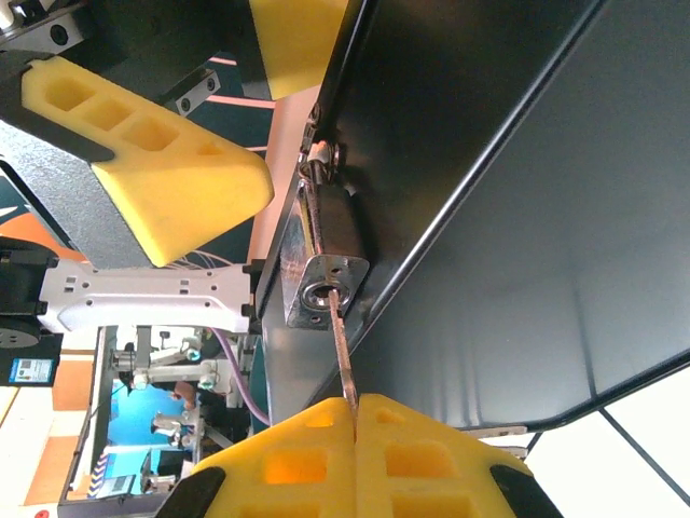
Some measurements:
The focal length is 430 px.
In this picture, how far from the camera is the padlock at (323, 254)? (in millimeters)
101

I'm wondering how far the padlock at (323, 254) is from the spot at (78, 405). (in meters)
4.832

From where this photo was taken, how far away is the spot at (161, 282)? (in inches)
17.1

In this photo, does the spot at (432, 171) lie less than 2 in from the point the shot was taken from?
Nope

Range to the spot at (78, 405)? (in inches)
157.4

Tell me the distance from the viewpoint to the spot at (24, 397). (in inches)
146.6

